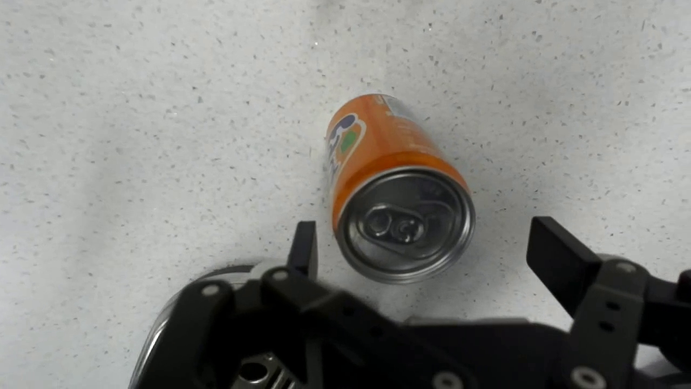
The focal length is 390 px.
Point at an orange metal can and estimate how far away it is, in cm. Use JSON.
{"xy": [401, 203], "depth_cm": 14.7}
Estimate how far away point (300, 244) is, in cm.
13.6
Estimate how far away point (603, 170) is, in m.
0.269
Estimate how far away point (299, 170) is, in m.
0.251
